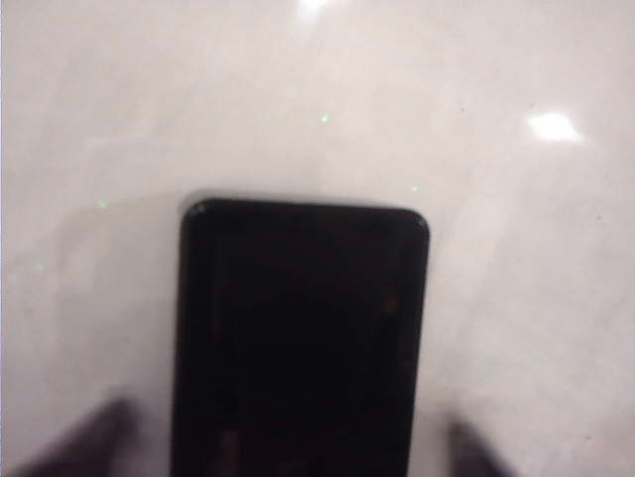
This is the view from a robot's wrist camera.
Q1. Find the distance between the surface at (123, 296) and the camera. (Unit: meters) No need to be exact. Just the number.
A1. 0.10

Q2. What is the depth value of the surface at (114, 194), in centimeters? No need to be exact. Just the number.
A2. 10

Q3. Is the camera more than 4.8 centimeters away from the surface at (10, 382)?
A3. yes

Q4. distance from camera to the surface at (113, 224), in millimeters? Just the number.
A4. 101

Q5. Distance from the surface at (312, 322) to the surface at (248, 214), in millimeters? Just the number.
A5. 32

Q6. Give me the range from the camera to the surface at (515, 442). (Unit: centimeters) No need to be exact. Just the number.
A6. 14

